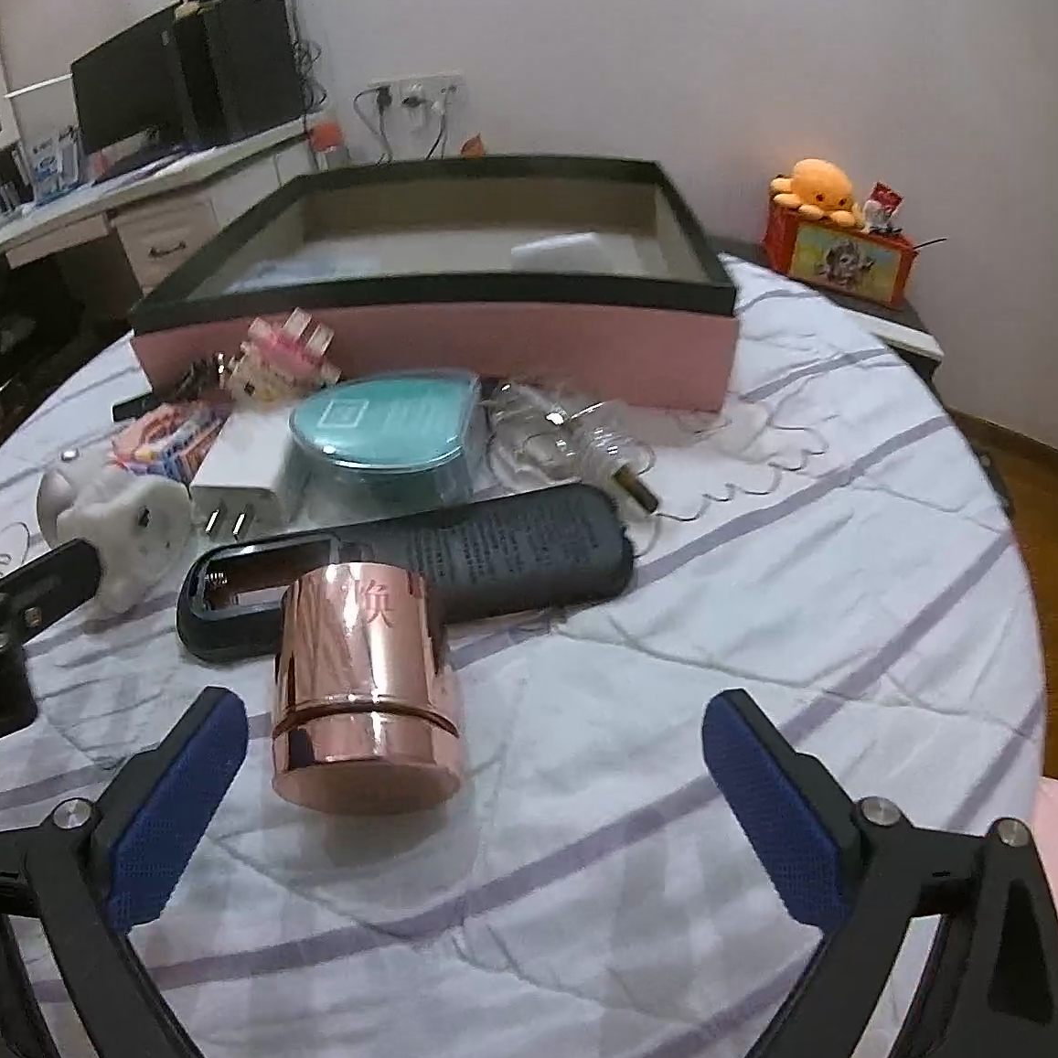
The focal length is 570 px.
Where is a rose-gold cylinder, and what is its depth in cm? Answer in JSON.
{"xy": [368, 726], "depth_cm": 11.2}
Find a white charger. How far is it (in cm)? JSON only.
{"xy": [251, 478], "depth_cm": 19.6}
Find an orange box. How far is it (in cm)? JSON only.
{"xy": [860, 263], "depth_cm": 88.5}
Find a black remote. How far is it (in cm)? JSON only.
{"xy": [545, 549], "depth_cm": 17.4}
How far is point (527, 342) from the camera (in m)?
0.218
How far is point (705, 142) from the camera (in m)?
0.985
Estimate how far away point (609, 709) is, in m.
0.146
